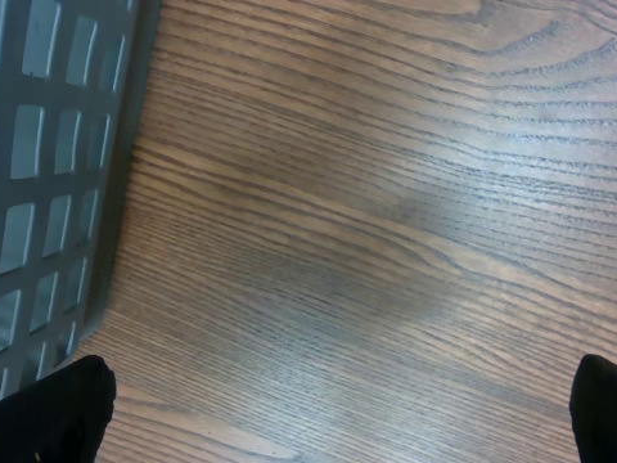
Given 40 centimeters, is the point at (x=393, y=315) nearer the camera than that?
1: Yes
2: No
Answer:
1: Yes
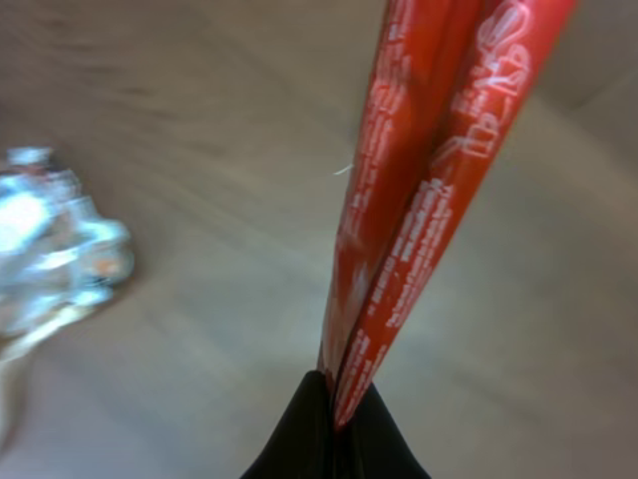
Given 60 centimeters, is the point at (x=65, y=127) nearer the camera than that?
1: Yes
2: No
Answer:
1: Yes
